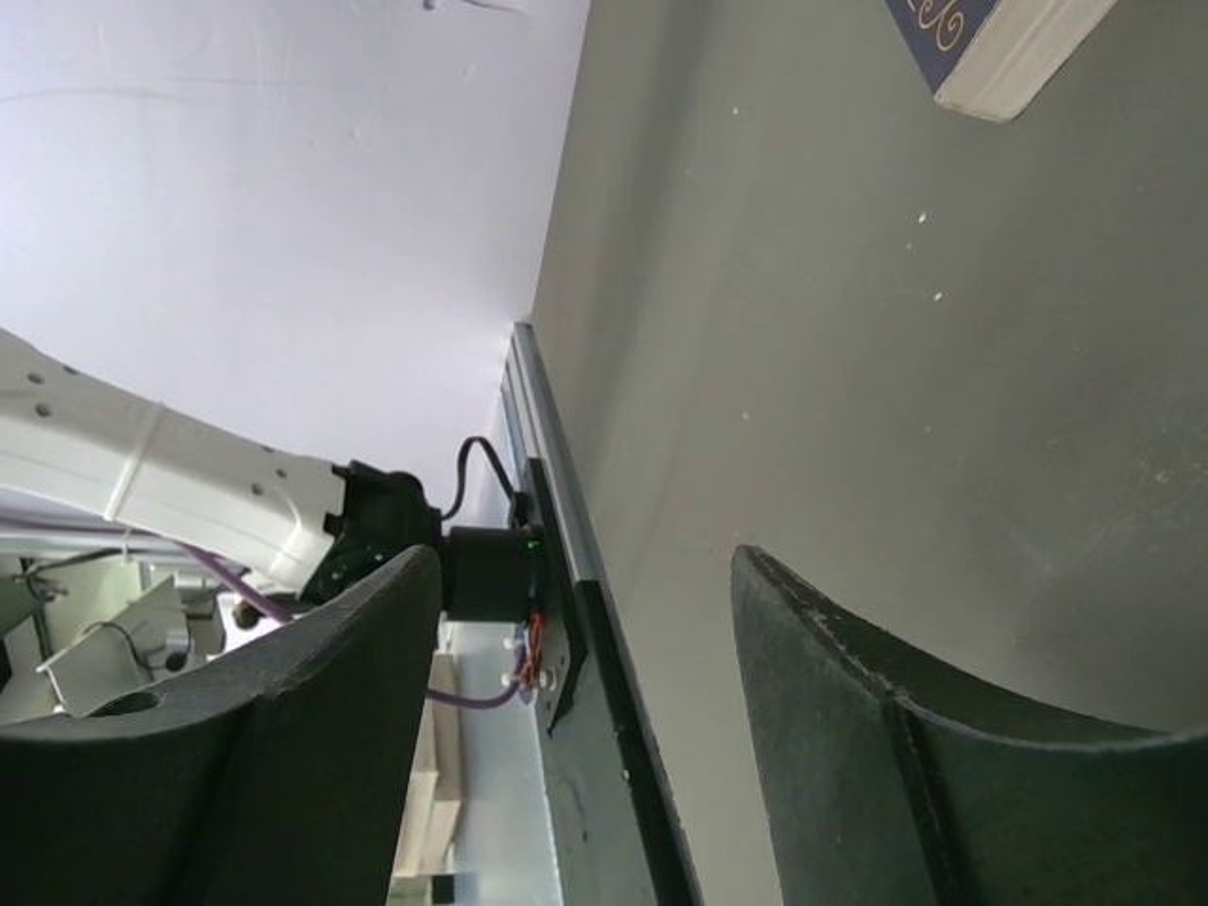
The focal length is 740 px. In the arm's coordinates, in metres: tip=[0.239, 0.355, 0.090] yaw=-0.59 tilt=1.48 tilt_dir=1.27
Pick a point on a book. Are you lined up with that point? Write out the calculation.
Book: pixel (988, 55)
Spot straight below the gripper: (903, 586)
Gap right in the image ≈ 0.071 m
Gap up in the image ≈ 0.083 m
Image right, in the arm's axes = (cos(yaw), sin(yaw)) = (cos(-0.59), sin(-0.59)) = (0.831, -0.556)
Image up, in the arm's axes = (-sin(yaw), cos(yaw)) = (0.556, 0.831)
Move = gap right · image right + gap up · image up = 0.071 · (0.831, -0.556) + 0.083 · (0.556, 0.831) = (0.105, 0.029) m
Goal = tip + move = (0.239, 0.355) + (0.105, 0.029) = (0.344, 0.384) m
Length of the move = √(0.105² + 0.029²) = 0.109 m
Lined up (within 0.02 m)? 0.109 ≥ 0.02, so no
